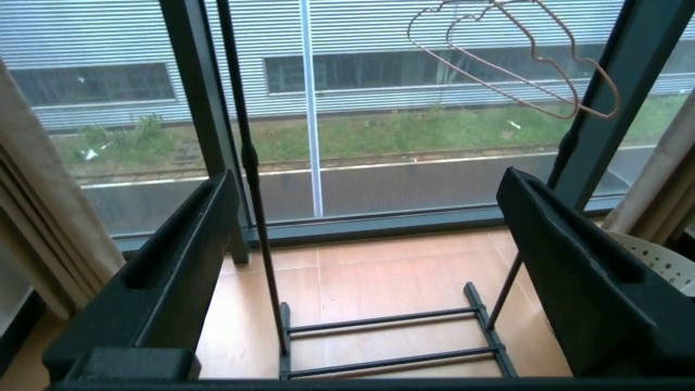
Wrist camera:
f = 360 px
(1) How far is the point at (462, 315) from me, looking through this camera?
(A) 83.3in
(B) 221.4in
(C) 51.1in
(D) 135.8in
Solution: (C)
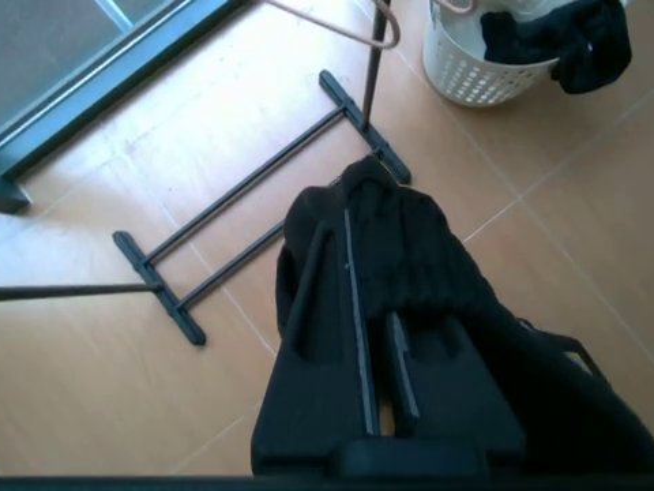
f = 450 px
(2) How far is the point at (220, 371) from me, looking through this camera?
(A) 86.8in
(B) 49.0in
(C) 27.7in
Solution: (B)
